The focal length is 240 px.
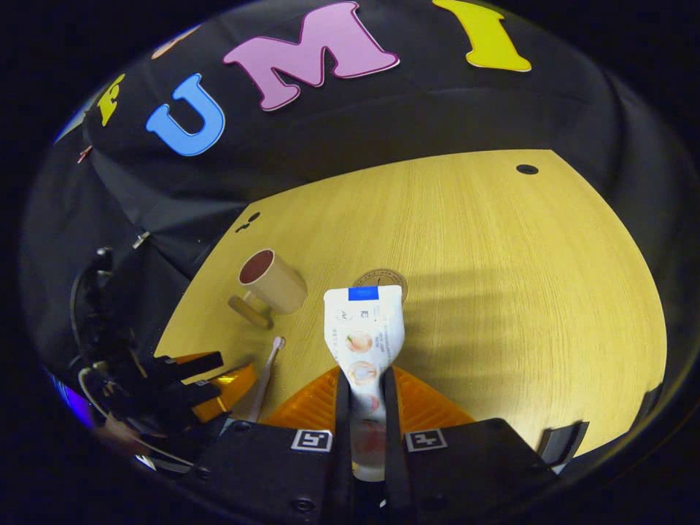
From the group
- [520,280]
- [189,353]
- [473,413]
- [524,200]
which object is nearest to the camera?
[473,413]

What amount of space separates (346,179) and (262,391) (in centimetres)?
69.5

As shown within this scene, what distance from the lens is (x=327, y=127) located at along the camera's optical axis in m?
0.547

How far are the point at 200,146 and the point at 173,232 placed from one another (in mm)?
478

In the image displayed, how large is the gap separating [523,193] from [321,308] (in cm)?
47.1

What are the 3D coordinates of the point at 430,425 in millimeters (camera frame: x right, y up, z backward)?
(34, -79, -72)

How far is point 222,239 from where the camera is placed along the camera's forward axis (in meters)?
0.838

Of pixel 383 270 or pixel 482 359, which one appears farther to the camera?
pixel 383 270

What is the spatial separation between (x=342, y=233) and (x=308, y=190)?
0.368 metres

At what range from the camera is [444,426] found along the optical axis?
7.0 cm

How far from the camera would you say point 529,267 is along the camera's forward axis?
0.260 meters

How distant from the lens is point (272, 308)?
1.313 feet

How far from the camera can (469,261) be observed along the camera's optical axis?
318 millimetres

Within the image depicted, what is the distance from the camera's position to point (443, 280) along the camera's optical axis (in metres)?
0.316

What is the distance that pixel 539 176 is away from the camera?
0.371 meters

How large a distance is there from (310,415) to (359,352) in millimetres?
48

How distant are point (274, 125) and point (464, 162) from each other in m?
0.546

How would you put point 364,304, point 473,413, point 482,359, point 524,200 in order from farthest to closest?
point 524,200, point 482,359, point 473,413, point 364,304

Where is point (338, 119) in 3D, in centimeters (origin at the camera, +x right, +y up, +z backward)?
(-3.4, 43.8, -51.9)

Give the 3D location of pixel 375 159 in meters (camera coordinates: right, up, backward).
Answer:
(0.075, 0.352, -0.636)

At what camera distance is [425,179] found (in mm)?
534

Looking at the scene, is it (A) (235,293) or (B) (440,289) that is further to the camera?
(A) (235,293)

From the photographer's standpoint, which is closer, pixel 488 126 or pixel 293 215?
pixel 488 126
